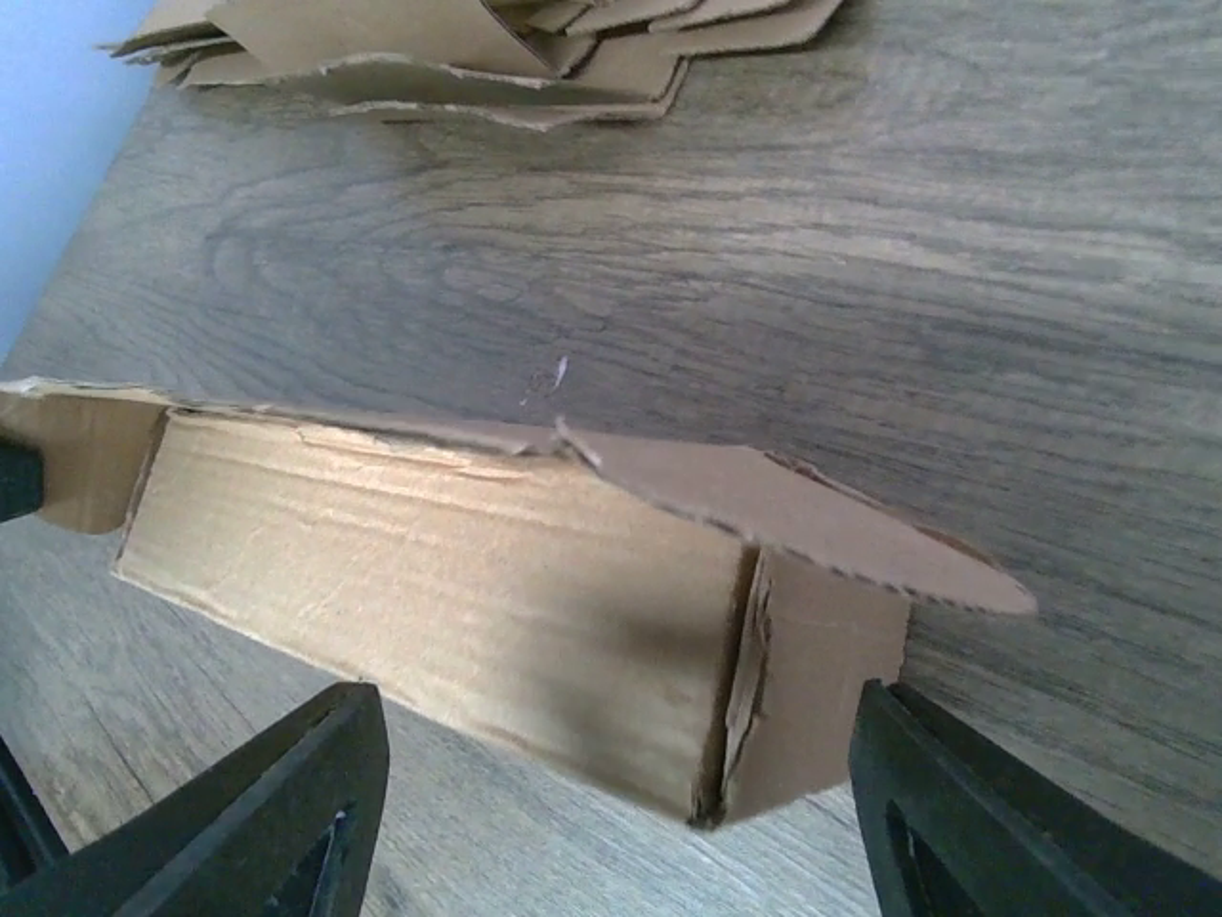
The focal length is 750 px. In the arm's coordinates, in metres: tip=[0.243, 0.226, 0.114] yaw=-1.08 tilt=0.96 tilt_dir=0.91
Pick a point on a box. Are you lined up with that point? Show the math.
Box: pixel (659, 619)
Going straight down, the gripper lands at: (665, 733)
Error right in the image ≈ 0.000 m
Error up in the image ≈ 0.016 m
Image right, in the arm's axes = (cos(yaw), sin(yaw)) = (cos(-1.08), sin(-1.08)) = (0.471, -0.882)
Image up, in the arm's axes = (-sin(yaw), cos(yaw)) = (0.882, 0.471)
Move = error right * image right + error up * image up = 0.000 * (0.471, -0.882) + 0.016 * (0.882, 0.471) = (0.014, 0.008) m
Goal = tip + move = (0.243, 0.226) + (0.014, 0.008) = (0.257, 0.234) m
Length of the move = sqrt(0.014^2 + 0.008^2) = 0.016 m
Lined up (within 0.02 m)? 0.016 < 0.02, so yes
